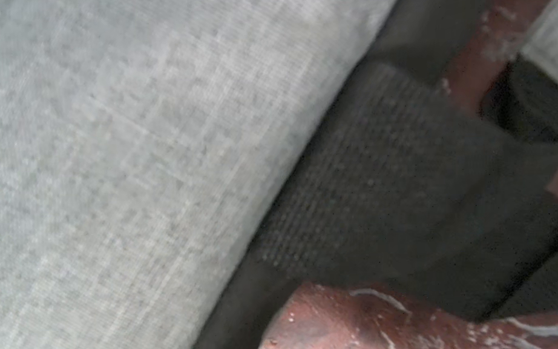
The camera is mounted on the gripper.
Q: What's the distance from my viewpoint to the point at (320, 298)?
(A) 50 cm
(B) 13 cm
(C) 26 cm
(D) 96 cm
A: B
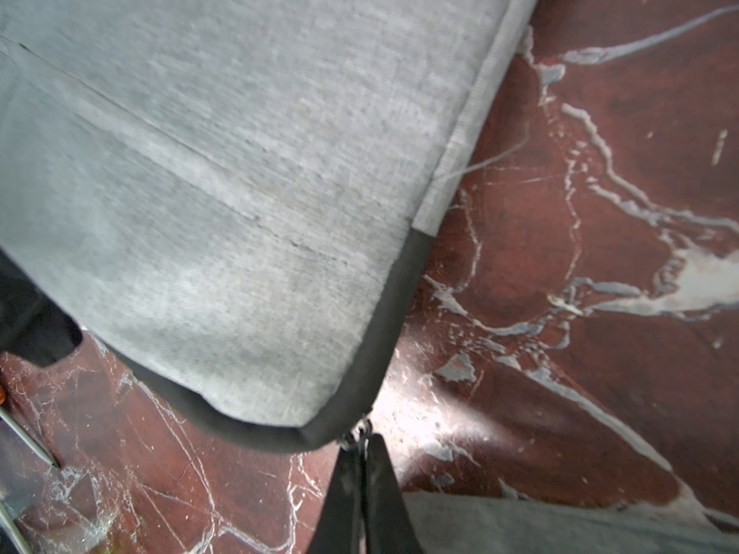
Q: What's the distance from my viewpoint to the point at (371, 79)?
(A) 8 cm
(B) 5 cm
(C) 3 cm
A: A
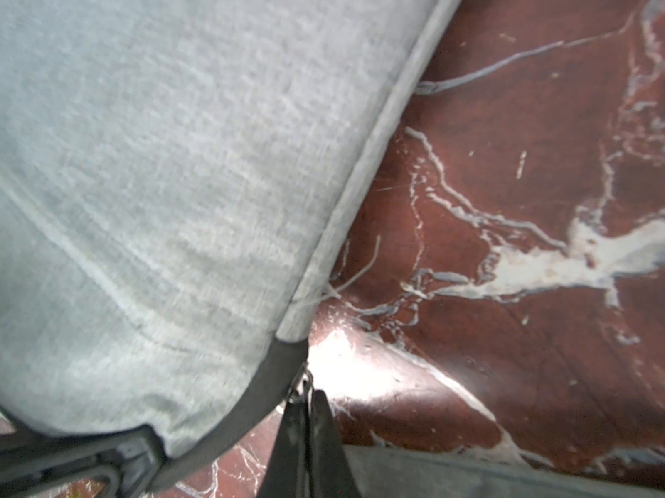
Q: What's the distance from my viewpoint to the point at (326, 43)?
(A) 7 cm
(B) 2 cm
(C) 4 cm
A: A
